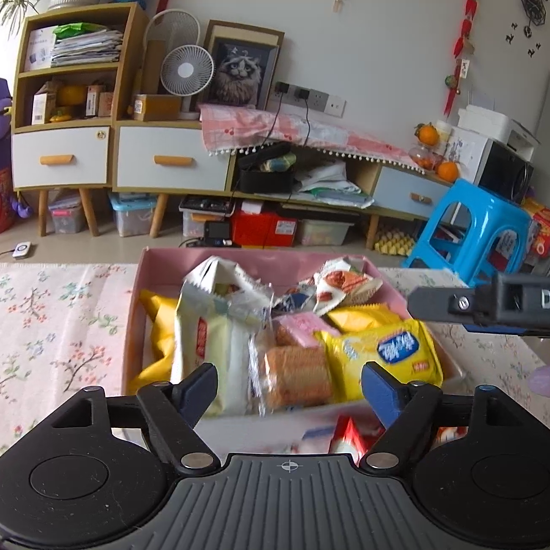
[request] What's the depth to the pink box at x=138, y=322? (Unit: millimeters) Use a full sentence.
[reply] The pink box at x=138, y=322 lies at roughly 220 mm from the camera.
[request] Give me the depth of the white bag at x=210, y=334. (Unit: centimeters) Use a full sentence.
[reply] The distance between the lens and the white bag at x=210, y=334 is 19.1 cm.
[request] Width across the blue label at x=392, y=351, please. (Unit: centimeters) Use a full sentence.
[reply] The blue label at x=392, y=351 has a width of 1.9 cm.
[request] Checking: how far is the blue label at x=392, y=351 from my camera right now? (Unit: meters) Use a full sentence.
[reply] In this image, the depth of the blue label at x=392, y=351 is roughly 0.212 m.
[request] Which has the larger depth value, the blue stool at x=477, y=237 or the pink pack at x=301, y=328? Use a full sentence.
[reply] Out of the blue stool at x=477, y=237 and the pink pack at x=301, y=328, the one further from the camera is the blue stool.
